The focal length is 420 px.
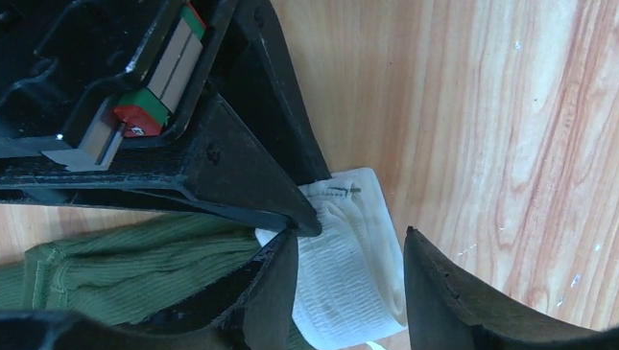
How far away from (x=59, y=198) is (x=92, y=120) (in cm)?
6.2

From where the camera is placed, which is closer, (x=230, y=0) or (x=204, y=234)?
(x=230, y=0)

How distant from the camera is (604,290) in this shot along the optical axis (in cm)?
15.3

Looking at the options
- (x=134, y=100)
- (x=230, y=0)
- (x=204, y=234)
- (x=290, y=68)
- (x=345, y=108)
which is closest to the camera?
(x=134, y=100)

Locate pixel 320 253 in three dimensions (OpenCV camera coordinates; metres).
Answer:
(0.004, 0.029, 0.153)

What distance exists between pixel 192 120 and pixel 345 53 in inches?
3.07

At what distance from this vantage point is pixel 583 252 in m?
0.151

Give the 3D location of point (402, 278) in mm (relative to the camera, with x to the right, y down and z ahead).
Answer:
(37, 41, 158)

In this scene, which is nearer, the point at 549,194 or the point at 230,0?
the point at 230,0

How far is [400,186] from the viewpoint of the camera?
0.161 meters

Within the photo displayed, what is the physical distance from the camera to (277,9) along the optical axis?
153 mm

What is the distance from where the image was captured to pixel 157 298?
18.4 centimetres

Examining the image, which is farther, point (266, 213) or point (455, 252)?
point (455, 252)

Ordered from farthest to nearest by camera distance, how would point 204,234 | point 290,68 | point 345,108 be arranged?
1. point 204,234
2. point 345,108
3. point 290,68

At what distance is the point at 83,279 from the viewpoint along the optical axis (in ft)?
0.626

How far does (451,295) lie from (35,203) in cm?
11.7

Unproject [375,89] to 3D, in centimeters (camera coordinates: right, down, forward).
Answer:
(2.5, -3.1, 15.3)

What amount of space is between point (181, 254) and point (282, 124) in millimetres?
79

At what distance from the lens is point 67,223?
205 millimetres

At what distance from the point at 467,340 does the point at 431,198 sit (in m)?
0.099

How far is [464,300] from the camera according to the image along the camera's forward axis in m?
0.082

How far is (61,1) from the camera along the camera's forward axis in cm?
8.5

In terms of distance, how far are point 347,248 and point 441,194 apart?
0.043 metres
